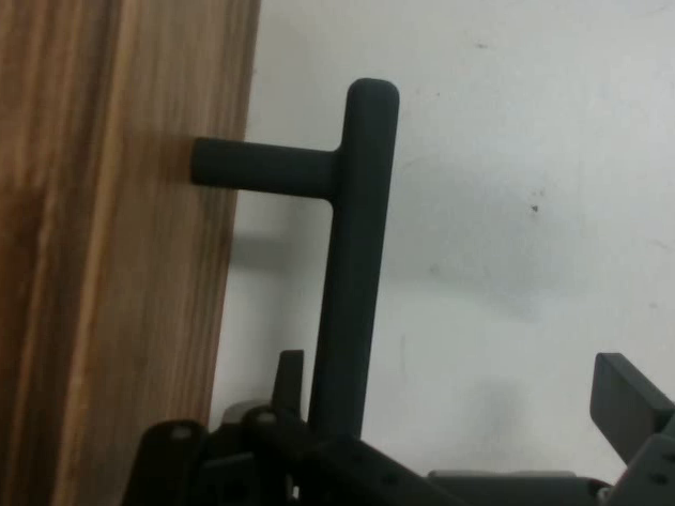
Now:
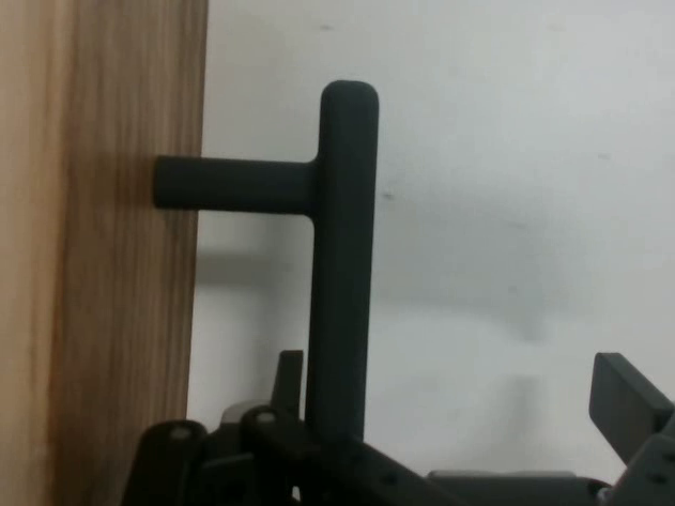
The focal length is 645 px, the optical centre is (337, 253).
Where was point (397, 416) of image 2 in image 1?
[535, 419]
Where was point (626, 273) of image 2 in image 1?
out of view
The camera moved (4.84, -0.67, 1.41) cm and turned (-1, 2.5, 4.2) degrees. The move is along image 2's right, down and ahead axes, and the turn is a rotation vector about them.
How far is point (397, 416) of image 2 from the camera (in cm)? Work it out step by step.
Same point in image 1: (535, 419)
Lens distortion: small
Without the rotation = (535, 419) rotated by (1, -2.5, -4.2) degrees = (515, 391)
Disparity in x = 515 − 397 = 118 px
Pixels from centre = 515 − 337 = 178 px
Depth = (focal length × move right − pixels from centre × move ahead) / disparity = (645 × 4.84 − 178 × 1.41) / 118 = (3121.8 − 250.98) / 118 = 2870.82 / 118 = 24.3 cm
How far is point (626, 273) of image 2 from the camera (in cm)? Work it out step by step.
Same point in image 1: out of view, so can't triangulate
Estimated depth ≈ 24.6 cm
